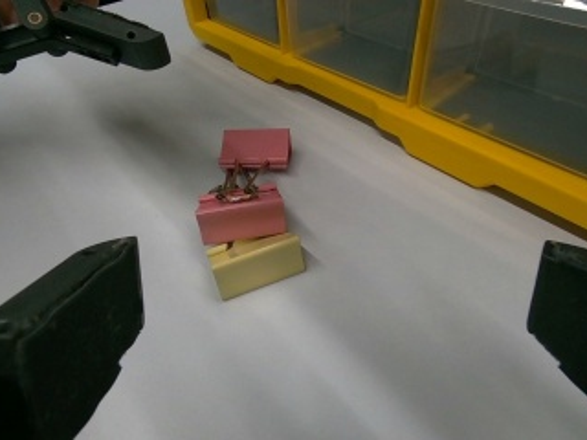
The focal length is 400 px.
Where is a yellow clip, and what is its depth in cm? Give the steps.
Location: (257, 264)
Edge pixels: (213, 275), (301, 246)
Size in pixels = √((301 - 213)² + (275 - 246)²) = 93 px
Actual size ≈ 4.2 cm
Distance from the camera = focal length × actual size / size in pixels = 400 × 4.2 / 93 = 18.1 cm
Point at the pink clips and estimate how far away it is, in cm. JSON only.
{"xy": [241, 197], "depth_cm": 19.5}
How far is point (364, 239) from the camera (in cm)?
20.5
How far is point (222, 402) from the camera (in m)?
0.15
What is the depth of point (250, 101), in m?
0.31
